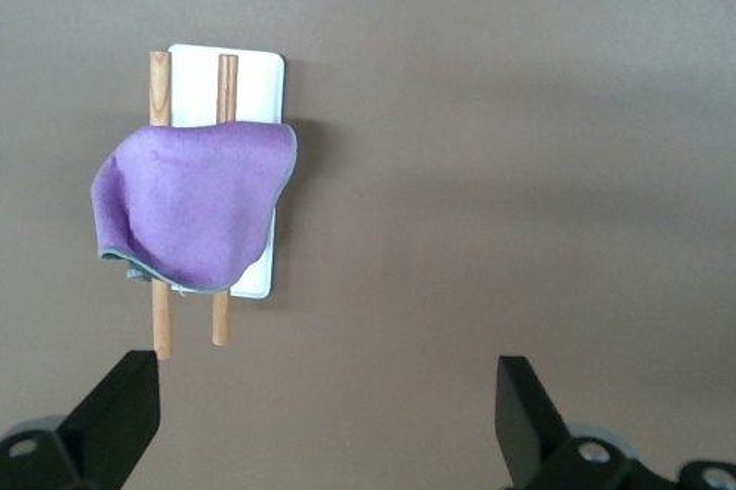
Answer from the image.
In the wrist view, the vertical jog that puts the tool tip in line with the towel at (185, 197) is 0.8in up.
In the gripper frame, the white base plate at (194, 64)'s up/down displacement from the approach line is 5.0in up.
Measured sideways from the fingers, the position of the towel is 4.9in left.
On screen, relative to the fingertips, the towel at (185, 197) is higher.
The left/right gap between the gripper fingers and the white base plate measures 5.8in left.
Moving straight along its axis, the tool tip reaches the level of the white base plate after 14.7in.
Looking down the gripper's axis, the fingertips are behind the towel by 10.4in.
